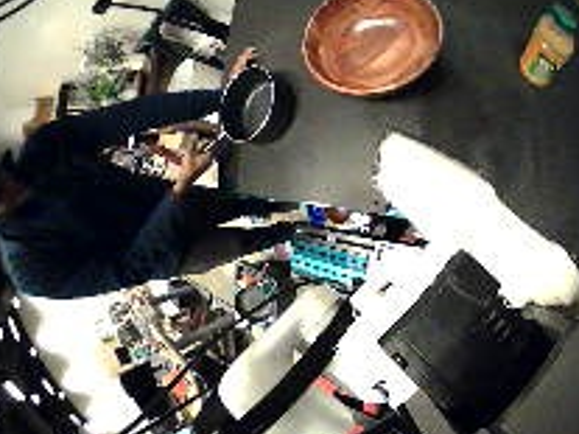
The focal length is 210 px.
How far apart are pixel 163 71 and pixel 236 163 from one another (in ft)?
3.497

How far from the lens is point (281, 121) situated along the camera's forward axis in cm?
48.9

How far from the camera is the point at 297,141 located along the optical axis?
0.503 metres

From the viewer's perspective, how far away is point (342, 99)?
0.425m

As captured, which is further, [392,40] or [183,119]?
[183,119]

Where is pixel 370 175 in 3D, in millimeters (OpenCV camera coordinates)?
(162, -85, 411)

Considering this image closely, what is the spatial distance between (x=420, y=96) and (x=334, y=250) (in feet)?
1.388

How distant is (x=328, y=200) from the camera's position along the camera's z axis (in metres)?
0.474

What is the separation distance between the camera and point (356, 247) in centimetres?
53.7

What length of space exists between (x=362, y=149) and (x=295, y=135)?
0.173 meters

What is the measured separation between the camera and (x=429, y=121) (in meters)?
0.331

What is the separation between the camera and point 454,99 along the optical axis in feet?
0.969

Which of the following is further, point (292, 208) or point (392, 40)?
point (292, 208)

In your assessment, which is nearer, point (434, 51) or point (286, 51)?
point (434, 51)

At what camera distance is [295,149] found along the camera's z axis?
51.1 centimetres

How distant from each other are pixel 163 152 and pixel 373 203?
2050 millimetres

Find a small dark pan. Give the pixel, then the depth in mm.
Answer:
[247,105], 592 mm

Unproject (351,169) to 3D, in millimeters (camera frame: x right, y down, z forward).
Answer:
(128, -100, 435)
